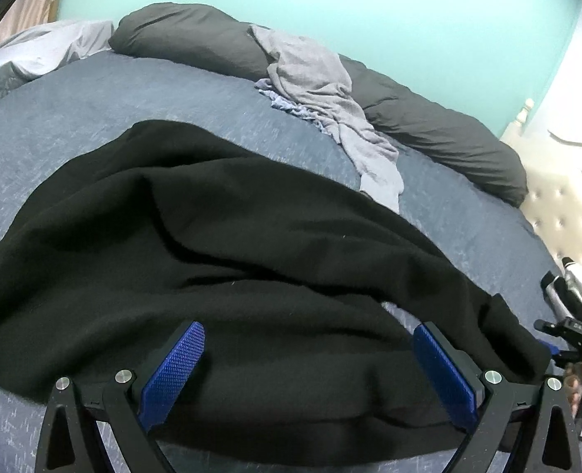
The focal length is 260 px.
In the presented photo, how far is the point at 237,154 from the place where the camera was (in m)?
0.25

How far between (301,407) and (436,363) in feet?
0.26

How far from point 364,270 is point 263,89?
0.62 meters

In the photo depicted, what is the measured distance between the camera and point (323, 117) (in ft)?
1.87

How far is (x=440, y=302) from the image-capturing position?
0.770 ft

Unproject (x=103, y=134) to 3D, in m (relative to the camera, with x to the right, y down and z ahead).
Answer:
(-0.276, -0.150, 0.275)

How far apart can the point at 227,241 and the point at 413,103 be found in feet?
2.93

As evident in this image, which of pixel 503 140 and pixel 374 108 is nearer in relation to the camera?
pixel 374 108

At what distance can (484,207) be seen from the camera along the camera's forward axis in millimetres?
688

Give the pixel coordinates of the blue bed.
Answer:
[79,108]

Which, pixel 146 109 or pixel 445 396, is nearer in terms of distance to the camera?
pixel 445 396

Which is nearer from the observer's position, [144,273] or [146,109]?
[144,273]

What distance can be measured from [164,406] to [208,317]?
7.5 cm

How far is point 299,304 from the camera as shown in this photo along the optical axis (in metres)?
0.16

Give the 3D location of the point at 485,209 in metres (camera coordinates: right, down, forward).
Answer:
(0.654, -0.098, 0.676)

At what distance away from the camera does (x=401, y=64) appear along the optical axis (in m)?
0.86

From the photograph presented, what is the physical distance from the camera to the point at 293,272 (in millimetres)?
189

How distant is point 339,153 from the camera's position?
19.25 inches
